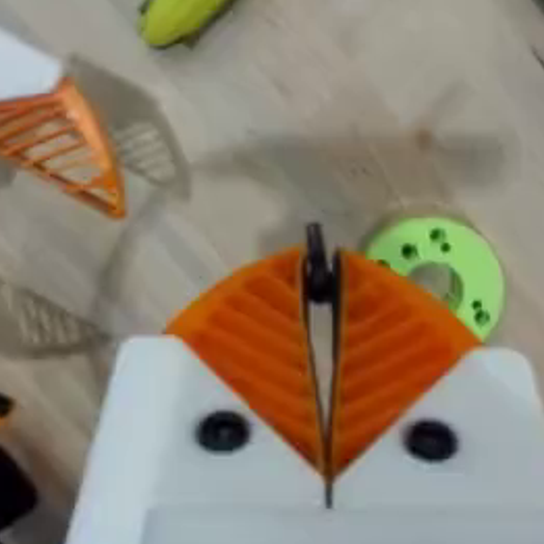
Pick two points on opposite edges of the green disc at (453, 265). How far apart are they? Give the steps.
Real span: about 8.5 cm
Edges: (391, 221), (504, 302)
Apparent span = sqrt((504 - 391)^2 + (302 - 221)^2) = 139 px
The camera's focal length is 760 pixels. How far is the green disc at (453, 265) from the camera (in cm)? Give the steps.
Depth = focal length * real span / apparent span = 760 * 8.5 / 139 = 46.5 cm
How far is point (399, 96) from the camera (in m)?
0.461
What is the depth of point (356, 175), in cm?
46.4
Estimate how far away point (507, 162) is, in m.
0.470
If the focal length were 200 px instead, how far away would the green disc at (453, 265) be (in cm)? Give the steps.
Depth = focal length * real span / apparent span = 200 * 8.5 / 139 = 12.2 cm
